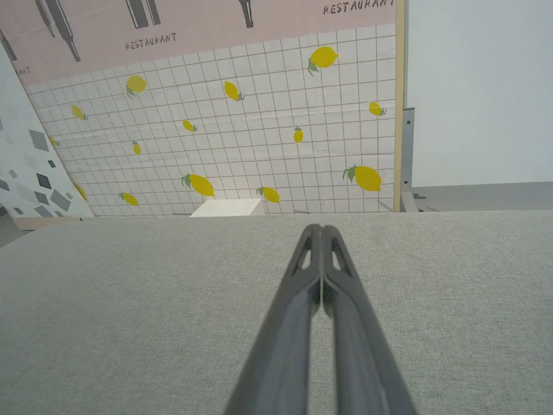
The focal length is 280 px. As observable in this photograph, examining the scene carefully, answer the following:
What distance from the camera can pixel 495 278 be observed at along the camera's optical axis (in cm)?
24.0

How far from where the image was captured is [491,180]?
0.91 metres

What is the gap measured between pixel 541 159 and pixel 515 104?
0.22 meters

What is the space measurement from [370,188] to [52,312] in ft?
2.60

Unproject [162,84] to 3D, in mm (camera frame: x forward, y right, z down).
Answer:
(914, -352, -382)

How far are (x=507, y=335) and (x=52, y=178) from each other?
1.57 m

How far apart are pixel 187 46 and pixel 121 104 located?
328mm

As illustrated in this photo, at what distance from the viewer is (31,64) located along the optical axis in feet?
3.32

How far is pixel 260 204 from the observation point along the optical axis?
1.01m

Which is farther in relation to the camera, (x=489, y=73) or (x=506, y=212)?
(x=489, y=73)

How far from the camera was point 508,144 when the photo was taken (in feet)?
2.74

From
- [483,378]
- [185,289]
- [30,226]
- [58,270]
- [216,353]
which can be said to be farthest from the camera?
[30,226]

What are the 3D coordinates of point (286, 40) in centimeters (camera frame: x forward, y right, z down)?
(74.8, 2.8, -44.7)

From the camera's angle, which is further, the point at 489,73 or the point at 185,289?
the point at 489,73

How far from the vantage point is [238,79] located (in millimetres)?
839

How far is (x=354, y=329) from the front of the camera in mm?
64

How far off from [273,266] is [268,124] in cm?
64.7

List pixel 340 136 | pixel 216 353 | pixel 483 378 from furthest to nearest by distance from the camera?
pixel 340 136
pixel 216 353
pixel 483 378

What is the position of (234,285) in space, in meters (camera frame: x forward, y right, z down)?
(0.304, -0.043, 0.082)

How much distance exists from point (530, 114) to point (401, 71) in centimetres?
47.8

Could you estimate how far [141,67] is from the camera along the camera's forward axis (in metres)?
0.91

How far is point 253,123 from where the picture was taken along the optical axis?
893 mm

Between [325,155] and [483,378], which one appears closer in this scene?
[483,378]
